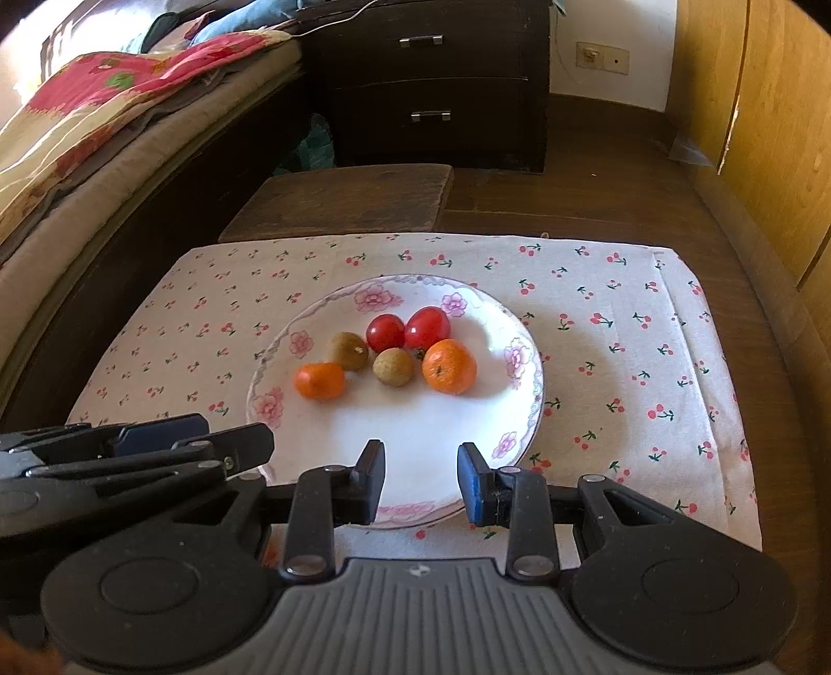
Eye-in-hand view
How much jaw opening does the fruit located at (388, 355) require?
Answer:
2.8 centimeters
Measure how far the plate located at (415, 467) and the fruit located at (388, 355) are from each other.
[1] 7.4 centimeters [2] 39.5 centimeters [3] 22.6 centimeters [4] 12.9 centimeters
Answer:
1
